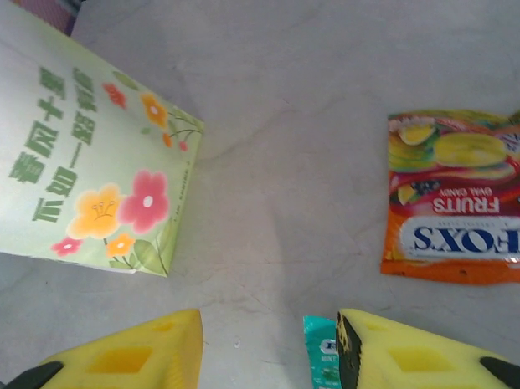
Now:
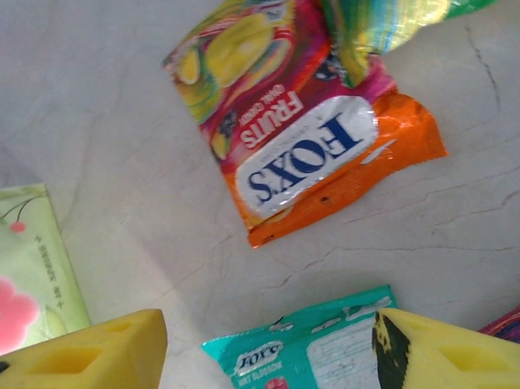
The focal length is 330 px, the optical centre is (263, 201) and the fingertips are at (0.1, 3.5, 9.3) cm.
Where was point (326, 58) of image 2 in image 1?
out of view
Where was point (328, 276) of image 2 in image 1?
[426, 322]
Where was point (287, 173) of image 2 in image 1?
[453, 242]
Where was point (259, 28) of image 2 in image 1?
[496, 148]
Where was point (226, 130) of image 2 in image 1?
[421, 189]
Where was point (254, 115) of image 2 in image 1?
[456, 194]
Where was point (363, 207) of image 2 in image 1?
[483, 292]
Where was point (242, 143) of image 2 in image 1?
[431, 204]
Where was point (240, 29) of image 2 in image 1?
[480, 140]
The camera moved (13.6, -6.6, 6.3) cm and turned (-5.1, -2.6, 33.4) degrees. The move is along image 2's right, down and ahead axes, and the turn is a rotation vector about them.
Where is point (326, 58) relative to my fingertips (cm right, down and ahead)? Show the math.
In image 1: out of view, so can't triangulate
Estimated depth ≈ 16.7 cm
Right of the camera = (x - centre x) × depth / focal length = (326 - 263) × 16.7 / 330 = 3.2 cm
Down from the camera = (y - centre y) × depth / focal length = (58 - 201) × 16.7 / 330 = -7.2 cm
From the fingertips = (right, down, depth) - fingertips = (3.2, -7.2, 16.7) - (0.1, 3.5, 9.3) = (3.1, -10.7, 7.4) cm
Between the fingers? no
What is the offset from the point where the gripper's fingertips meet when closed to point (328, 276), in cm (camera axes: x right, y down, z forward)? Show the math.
In image 1: (426, 322)
Lens distortion: small
Corrected for the turn = (426, 322) rotated by (5.1, 2.6, -33.4) degrees = (474, 180)
Disparity in x = 474 - 328 = 146 px
Pixels from centre = 474 - 263 = 211 px
Depth = (focal length × move right - pixels from centre × move ahead) / disparity = (330 × 13.6 - 211 × 6.3) / 146 = (4488 - 1329.3) / 146 = 3158.7 / 146 = 21.6 cm
Right of the camera = (x - centre x) × depth / focal length = (328 - 263) × 21.6 / 330 = 4.3 cm
Down from the camera = (y - centre y) × depth / focal length = (276 - 201) × 21.6 / 330 = 4.9 cm
From the fingertips = (right, down, depth) - fingertips = (4.3, 4.9, 21.6) - (0.1, 3.5, 9.3) = (4.2, 1.4, 12.3) cm
Between the fingers? no
